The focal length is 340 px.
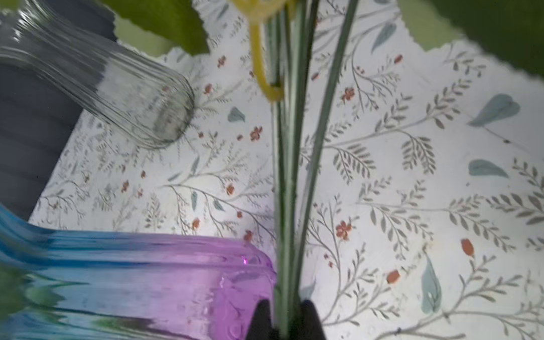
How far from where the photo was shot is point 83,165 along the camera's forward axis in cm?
60.2

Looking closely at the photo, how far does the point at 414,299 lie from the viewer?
0.219 m

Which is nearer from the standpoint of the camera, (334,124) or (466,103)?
(466,103)

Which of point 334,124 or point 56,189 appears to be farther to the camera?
point 56,189

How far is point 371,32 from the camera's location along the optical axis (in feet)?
0.996

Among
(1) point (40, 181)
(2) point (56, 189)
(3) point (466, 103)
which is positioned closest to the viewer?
(3) point (466, 103)

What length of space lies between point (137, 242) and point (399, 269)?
0.166 metres

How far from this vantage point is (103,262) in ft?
0.633

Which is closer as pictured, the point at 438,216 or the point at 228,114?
the point at 438,216

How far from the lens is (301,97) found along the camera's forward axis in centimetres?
7.2

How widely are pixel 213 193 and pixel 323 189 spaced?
0.444 ft

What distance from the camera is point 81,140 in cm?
64.5

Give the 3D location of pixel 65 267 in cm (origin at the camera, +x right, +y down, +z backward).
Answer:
(-10.2, 4.4, -18.1)

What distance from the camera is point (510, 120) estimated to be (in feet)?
0.694

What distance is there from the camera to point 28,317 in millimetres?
162

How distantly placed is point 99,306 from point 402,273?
177 mm

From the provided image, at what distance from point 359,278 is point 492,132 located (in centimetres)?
12.9

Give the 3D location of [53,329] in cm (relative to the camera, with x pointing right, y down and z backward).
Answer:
(-9.8, 6.6, -16.7)

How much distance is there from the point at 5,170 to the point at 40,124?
9.8cm

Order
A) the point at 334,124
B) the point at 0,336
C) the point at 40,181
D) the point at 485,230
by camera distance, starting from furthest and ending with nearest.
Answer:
the point at 40,181 → the point at 334,124 → the point at 485,230 → the point at 0,336

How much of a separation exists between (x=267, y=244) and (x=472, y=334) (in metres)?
0.161

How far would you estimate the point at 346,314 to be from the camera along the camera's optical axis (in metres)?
0.244

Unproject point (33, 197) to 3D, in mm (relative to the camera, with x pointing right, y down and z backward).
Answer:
(-472, 47, -706)
